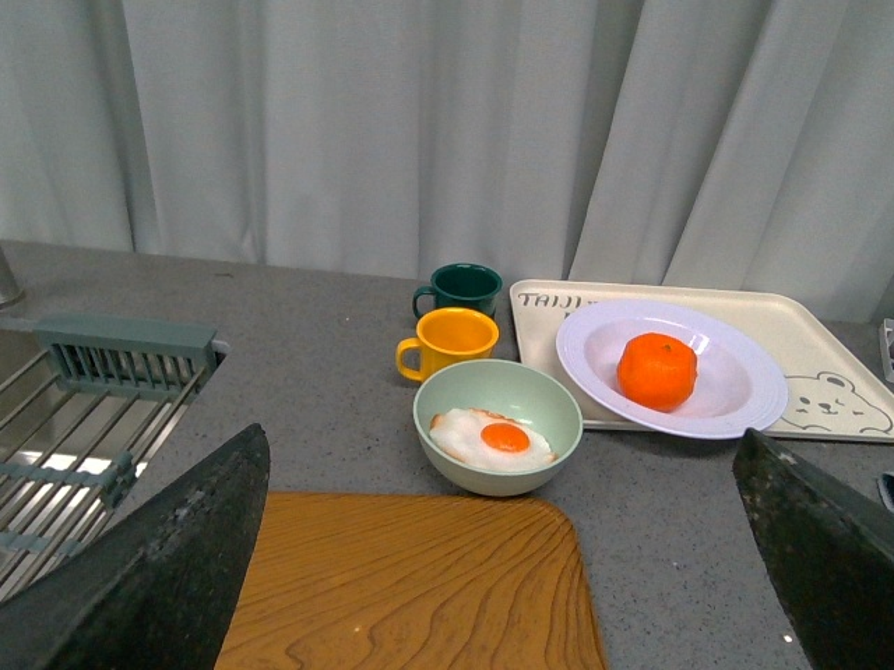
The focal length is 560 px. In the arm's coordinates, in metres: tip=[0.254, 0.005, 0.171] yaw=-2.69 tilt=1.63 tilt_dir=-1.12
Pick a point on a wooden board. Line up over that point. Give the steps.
Wooden board: pixel (414, 585)
Spot straight below the gripper: below the picture
Offset right in the picture ~ -0.023 m
Offset up in the picture ~ 0.170 m
Picture right, in the arm's axes = (cos(yaw), sin(yaw)) = (cos(-2.69), sin(-2.69)) = (-0.900, -0.436)
Picture up, in the arm's axes = (-sin(yaw), cos(yaw)) = (0.436, -0.900)
Move = offset right * picture right + offset up * picture up = -0.023 * (-0.900, -0.436) + 0.170 * (0.436, -0.900) = (0.095, -0.143) m
Goal = tip + move = (0.254, 0.005) + (0.095, -0.143) = (0.349, -0.138) m
Distance to move = sqrt(0.095**2 + (-0.143)**2) = 0.172 m
Lined up before moving (within 0.02 m)? 0.172 >= 0.02, so no
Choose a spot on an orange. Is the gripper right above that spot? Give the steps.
Orange: pixel (658, 371)
Spot straight below the gripper: below the picture
Offset right in the picture ~ 0.191 m
Offset up in the picture ~ 0.357 m
Picture right, in the arm's axes = (cos(yaw), sin(yaw)) = (cos(-2.69), sin(-2.69)) = (-0.900, -0.436)
Picture up, in the arm's axes = (-sin(yaw), cos(yaw)) = (0.436, -0.900)
Move = offset right * picture right + offset up * picture up = 0.191 * (-0.900, -0.436) + 0.357 * (0.436, -0.900) = (-0.016, -0.405) m
Goal = tip + move = (0.254, 0.005) + (-0.016, -0.405) = (0.238, -0.400) m
Distance to move = sqrt((-0.016)**2 + (-0.405)**2) = 0.405 m
Lined up (within 0.02 m)? 0.405 >= 0.02, so no
